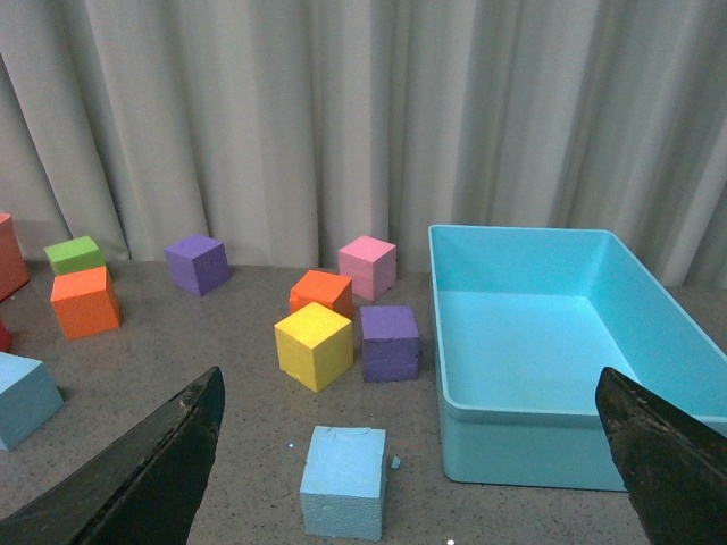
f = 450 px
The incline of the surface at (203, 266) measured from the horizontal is 90°.
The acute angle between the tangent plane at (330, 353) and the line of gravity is 1°.
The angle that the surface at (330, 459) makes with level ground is 2°.
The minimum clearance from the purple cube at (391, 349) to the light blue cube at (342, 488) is 11.5 cm.
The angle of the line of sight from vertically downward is 61°.
